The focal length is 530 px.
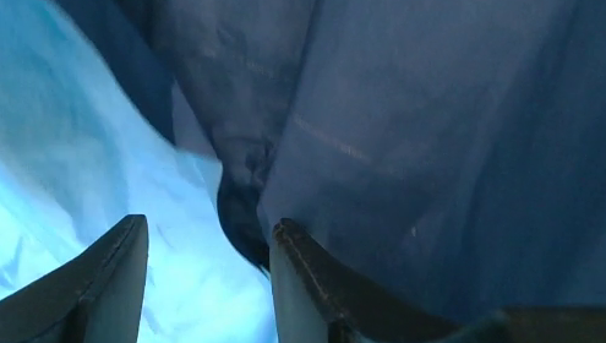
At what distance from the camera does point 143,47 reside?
13.9cm

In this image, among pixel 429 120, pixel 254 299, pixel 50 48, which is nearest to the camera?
pixel 50 48

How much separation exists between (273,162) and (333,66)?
3.3 cm

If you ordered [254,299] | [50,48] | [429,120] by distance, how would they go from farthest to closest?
[254,299]
[429,120]
[50,48]

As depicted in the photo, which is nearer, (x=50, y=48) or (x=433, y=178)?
(x=50, y=48)

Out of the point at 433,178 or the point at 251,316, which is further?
the point at 251,316

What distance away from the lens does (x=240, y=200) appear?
0.165 meters

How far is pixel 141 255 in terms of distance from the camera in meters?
0.130

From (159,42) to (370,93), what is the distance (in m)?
0.061

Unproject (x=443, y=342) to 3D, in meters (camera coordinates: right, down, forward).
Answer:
(0.011, 0.014, 0.046)

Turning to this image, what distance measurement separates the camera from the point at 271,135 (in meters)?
0.160

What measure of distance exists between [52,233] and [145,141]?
0.186 feet

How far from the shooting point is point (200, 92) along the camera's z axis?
15.2 cm

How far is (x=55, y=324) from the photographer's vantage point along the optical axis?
0.222ft

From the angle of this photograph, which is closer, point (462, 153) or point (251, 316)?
point (462, 153)

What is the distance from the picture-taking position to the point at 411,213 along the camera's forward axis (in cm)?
16.7

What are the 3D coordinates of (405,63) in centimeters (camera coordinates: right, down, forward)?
(2.7, -2.9, 15.0)

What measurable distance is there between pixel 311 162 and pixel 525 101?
0.201ft

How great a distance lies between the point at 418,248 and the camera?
17.1cm

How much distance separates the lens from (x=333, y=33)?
0.485 ft

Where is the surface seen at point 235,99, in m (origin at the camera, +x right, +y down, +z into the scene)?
(-0.020, -0.021, 0.155)

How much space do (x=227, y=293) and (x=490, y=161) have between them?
0.097m
